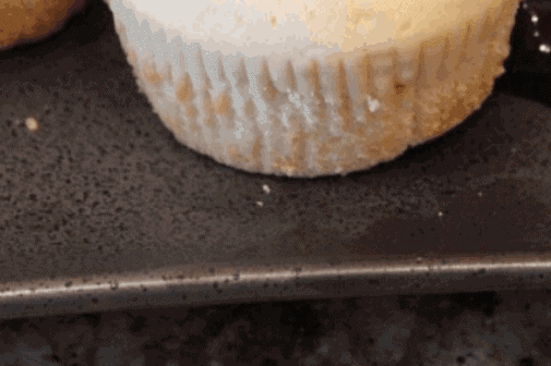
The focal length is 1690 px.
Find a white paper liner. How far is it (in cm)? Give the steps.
Location: (312, 95)
Opposite edges: (145, 95), (492, 88)
Size in the image = sqrt((492 - 145)^2 + (95 - 88)^2) = 347 px
Actual size: about 5.5 cm
Depth = focal length * actual size / size in the image = 1690 * 5.5 / 347 = 26.8 cm
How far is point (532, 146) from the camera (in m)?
0.279
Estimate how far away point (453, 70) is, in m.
0.271
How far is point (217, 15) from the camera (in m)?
0.260
